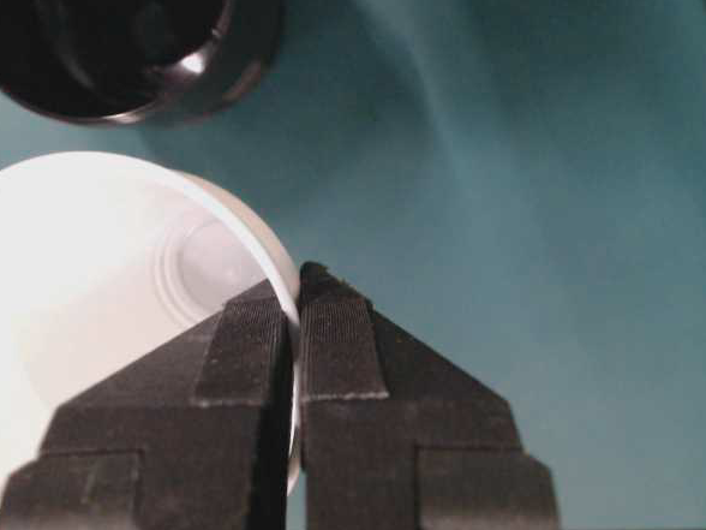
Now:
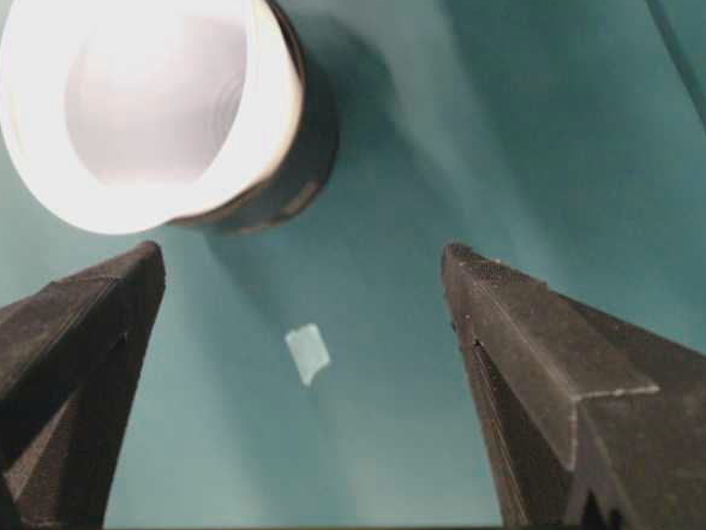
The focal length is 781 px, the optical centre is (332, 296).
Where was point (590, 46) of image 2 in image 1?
out of view
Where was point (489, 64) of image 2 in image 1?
out of view
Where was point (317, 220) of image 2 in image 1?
[263, 103]
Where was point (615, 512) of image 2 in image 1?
on the gripper
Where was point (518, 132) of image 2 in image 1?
[491, 0]
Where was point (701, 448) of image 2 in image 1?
on the gripper
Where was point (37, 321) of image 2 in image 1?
on the gripper
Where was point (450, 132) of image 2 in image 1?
out of view
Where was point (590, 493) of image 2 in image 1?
on the gripper
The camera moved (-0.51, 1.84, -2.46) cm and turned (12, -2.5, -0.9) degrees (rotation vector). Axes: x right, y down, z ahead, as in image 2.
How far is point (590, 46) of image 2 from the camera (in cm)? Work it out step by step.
Same point in image 1: out of view, so can't triangulate
Depth by eye ≈ 26.1 cm
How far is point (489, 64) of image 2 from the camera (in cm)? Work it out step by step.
Same point in image 1: out of view, so can't triangulate
Depth by eye ≈ 26.7 cm
